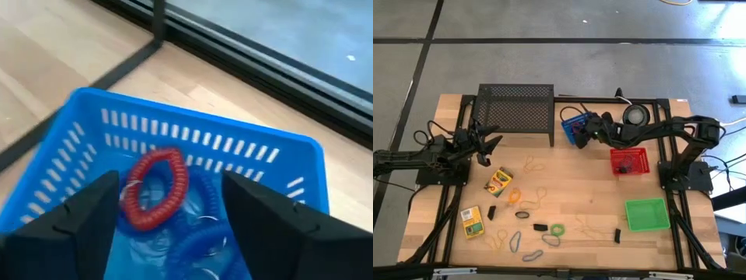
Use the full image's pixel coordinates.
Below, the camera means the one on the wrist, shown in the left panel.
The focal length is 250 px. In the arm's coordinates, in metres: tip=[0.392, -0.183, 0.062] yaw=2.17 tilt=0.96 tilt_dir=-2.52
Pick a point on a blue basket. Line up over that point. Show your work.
Blue basket: at (85, 136)
Spot straight below the gripper: (169, 216)
Gap right in the image ~ -0.057 m
Gap up in the image ~ 0.053 m
Image right, in the arm's axes = (cos(yaw), sin(yaw)) = (cos(2.17), sin(2.17)) = (-0.564, 0.826)
Image up, in the arm's axes = (-sin(yaw), cos(yaw)) = (-0.826, -0.564)
Move = gap right * image right + gap up * image up = -0.057 * (-0.564, 0.826) + 0.053 * (-0.826, -0.564) = (-0.012, -0.077) m
Target = tip + move = (0.392, -0.183) + (-0.012, -0.077) = (0.380, -0.260) m
Distance to move = sqrt((-0.012)**2 + (-0.077)**2) = 0.078 m
Lined up to begin with (within 0.02 m)? 0.078 >= 0.02, so no
